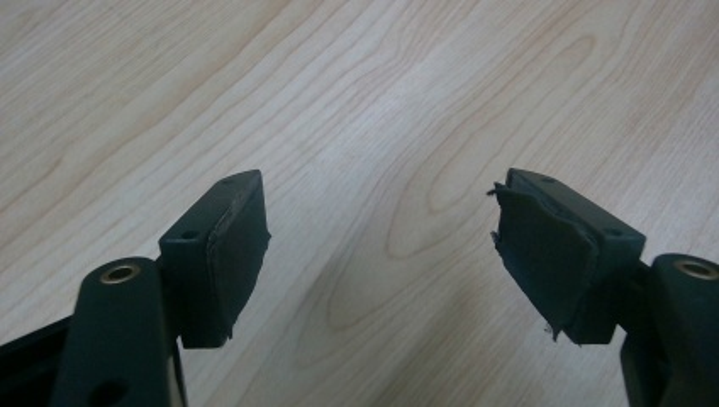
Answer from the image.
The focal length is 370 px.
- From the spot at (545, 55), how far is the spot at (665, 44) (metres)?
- 0.048m.
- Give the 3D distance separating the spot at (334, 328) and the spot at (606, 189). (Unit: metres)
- 0.104m.
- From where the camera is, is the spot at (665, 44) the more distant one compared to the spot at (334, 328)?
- Yep.
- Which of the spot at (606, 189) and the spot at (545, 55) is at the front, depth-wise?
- The spot at (606, 189).
